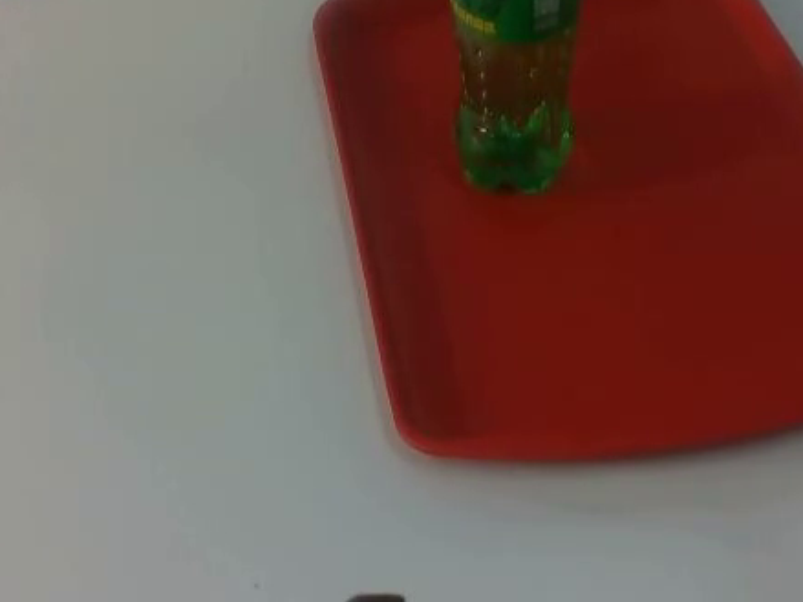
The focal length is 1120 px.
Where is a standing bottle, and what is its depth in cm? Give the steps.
Location: (516, 52)
Edge pixels: (460, 48), (573, 48)
Apparent size = 573 - 460 = 113 px
True size ≈ 5.2 cm
Depth = focal length · true size / apparent size = 1120 · 5.2 / 113 = 51.5 cm
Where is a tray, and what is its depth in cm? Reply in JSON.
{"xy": [705, 308], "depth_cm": 51.9}
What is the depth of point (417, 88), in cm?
63.5
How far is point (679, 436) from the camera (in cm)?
46.4
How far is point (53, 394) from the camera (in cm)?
50.6
